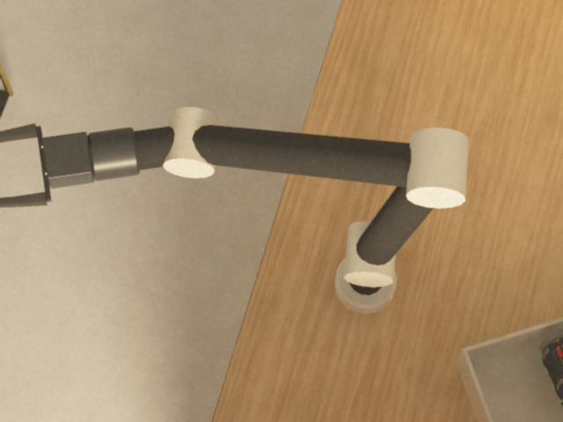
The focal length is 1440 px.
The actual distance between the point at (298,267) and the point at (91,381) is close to 0.78 metres.
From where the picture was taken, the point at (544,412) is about 1.96 metres away.
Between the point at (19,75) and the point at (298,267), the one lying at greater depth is the point at (19,75).
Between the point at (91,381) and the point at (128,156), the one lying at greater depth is the point at (91,381).
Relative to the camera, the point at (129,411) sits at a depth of 2.65 metres.
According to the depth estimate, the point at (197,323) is 2.70 metres from the camera.
